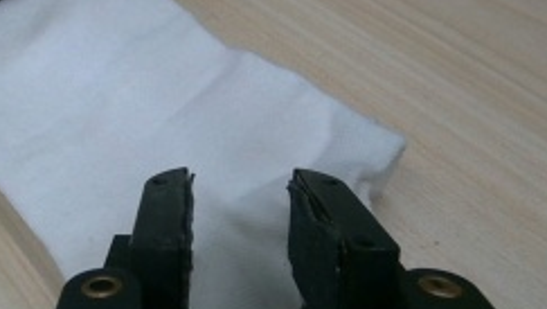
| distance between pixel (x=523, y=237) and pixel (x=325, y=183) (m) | 0.069 |
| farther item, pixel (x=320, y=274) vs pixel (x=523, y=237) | pixel (x=523, y=237) |
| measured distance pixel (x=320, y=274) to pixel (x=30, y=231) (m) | 0.082 |
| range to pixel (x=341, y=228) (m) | 0.079 |
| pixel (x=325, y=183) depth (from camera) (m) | 0.095 |
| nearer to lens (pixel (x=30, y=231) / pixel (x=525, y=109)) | pixel (x=30, y=231) |
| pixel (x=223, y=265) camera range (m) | 0.102 |
